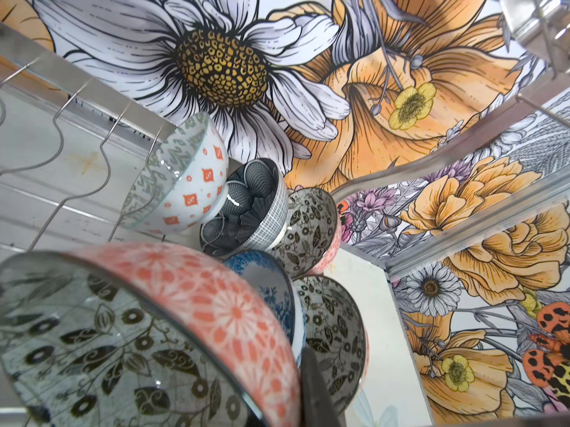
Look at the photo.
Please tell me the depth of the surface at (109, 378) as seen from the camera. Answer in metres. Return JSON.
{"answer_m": 0.113}
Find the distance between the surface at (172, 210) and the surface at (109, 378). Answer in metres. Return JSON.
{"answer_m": 0.103}
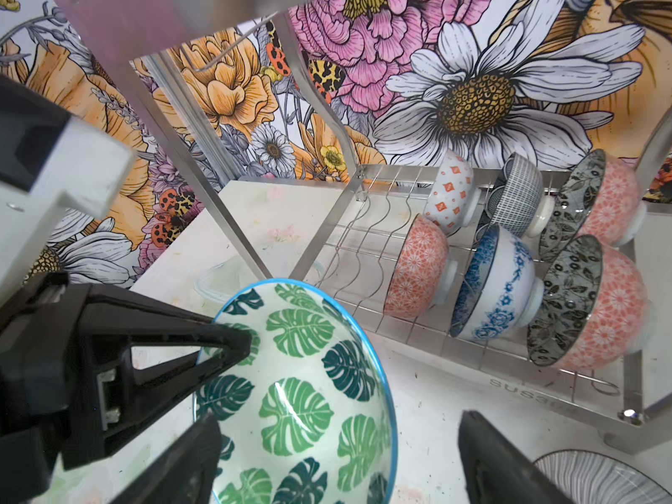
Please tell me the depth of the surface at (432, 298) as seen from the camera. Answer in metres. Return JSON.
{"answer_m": 0.291}
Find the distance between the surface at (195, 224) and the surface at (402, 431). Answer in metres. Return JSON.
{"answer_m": 0.637}
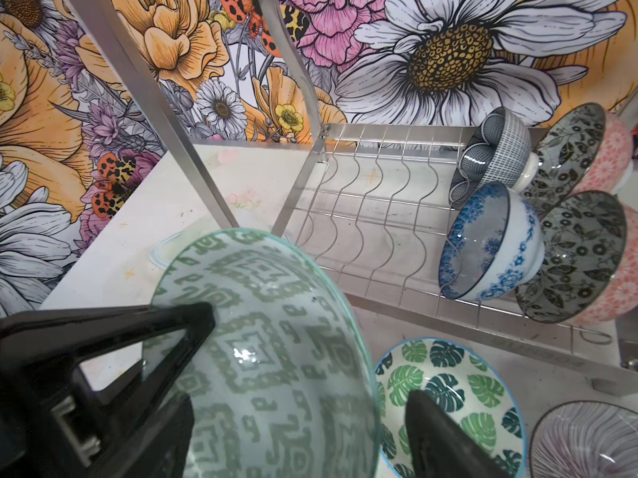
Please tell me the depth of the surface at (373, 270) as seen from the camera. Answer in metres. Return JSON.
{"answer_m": 0.376}
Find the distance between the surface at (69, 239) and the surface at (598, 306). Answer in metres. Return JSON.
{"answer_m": 0.799}
